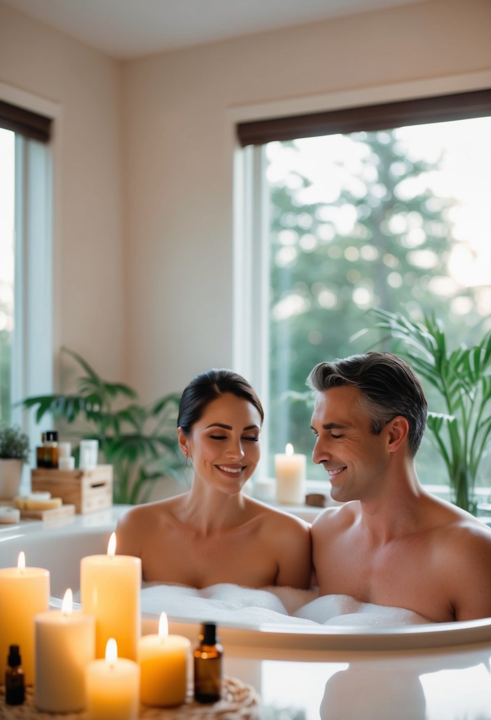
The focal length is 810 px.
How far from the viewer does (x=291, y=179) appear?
12.0ft

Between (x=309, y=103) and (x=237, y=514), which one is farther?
(x=309, y=103)

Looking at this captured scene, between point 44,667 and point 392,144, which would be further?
point 392,144

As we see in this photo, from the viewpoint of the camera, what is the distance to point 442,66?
3.10 metres

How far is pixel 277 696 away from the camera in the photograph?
4.19 ft

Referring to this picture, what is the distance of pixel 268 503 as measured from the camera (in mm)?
3152

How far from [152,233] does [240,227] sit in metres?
0.44

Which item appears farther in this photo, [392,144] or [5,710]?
[392,144]

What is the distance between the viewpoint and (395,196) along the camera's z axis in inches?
136

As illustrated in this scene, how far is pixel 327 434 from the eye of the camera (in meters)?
1.97

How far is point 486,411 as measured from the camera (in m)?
3.30

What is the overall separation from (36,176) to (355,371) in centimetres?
207

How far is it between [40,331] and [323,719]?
8.31 feet

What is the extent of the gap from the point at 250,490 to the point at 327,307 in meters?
0.87

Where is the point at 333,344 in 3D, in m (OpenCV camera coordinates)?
(0.39, -0.07, 3.56)

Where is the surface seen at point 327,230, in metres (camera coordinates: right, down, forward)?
(0.37, -0.57, 3.58)

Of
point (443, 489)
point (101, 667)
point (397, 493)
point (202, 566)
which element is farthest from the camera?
point (443, 489)

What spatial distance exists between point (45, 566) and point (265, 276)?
169 cm

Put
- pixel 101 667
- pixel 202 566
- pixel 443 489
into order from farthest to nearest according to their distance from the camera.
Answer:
pixel 443 489
pixel 202 566
pixel 101 667

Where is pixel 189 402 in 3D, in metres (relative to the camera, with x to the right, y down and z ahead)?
(-0.16, 0.12, 2.25)

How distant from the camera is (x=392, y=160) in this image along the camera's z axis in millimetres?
3443

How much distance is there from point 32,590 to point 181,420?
107cm

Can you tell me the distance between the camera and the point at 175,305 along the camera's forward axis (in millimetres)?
3699
